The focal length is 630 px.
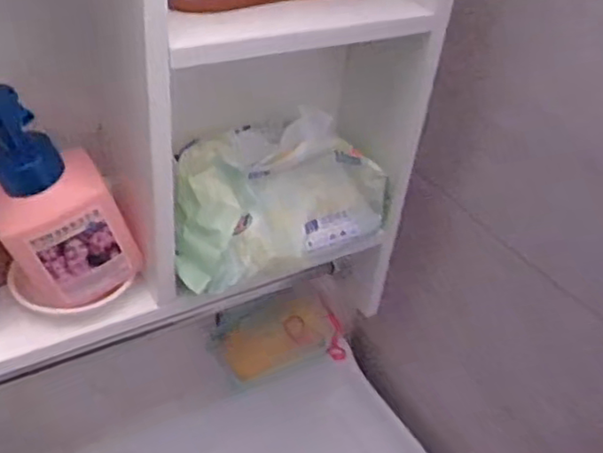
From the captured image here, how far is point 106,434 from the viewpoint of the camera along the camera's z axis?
74.7cm

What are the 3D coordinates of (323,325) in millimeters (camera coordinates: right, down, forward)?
(26, 120, 770)

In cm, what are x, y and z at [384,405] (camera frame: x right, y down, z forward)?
(11.4, 24.5, 86.8)

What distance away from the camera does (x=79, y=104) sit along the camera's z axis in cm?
50.2

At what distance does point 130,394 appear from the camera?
0.741 meters

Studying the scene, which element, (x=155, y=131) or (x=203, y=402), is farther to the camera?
(x=203, y=402)

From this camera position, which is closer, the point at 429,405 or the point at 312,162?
the point at 312,162

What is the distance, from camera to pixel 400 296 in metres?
0.801

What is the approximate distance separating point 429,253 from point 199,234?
1.082ft

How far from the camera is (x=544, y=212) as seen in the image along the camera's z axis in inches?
24.06

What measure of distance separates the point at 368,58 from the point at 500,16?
18.7 cm

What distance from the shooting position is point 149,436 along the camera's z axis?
757 millimetres

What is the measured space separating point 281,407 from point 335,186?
375mm

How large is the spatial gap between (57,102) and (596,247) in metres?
0.472

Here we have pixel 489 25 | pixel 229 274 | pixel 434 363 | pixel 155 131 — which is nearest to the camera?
pixel 155 131

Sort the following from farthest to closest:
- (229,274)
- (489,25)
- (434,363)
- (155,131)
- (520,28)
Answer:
1. (434,363)
2. (489,25)
3. (520,28)
4. (229,274)
5. (155,131)

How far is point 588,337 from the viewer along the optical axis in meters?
0.582

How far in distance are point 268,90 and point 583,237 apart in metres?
0.364

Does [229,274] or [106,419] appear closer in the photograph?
[229,274]

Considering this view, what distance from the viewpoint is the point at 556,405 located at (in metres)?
0.664

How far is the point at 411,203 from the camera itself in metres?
0.746

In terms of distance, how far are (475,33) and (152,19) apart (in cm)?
47.8

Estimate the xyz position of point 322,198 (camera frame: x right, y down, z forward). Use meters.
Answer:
(0.019, -0.026, 0.579)
